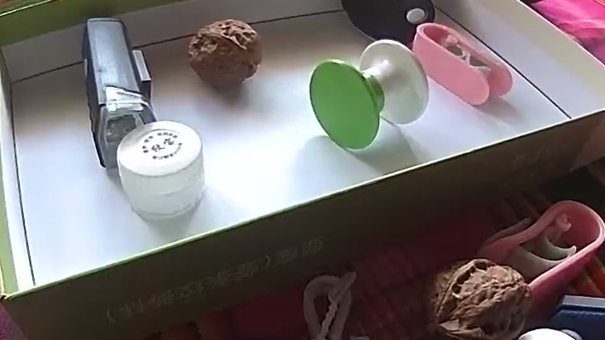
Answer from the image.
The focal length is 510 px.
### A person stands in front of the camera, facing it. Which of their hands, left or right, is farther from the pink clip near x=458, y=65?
right

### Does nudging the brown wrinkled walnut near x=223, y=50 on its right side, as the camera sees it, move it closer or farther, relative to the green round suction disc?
farther

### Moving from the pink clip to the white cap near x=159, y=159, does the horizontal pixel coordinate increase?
no

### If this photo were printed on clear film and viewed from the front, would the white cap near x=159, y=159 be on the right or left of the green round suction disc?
left

